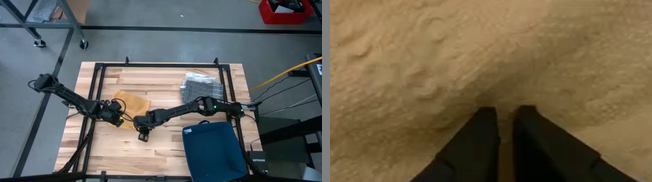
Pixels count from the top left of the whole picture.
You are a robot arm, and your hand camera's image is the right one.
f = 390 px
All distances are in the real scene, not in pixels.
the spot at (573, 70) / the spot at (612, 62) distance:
12 millimeters
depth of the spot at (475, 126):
89 millimeters
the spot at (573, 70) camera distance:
111 millimeters
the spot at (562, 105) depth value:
112 millimeters
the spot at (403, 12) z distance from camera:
100 millimeters
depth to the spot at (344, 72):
96 millimeters
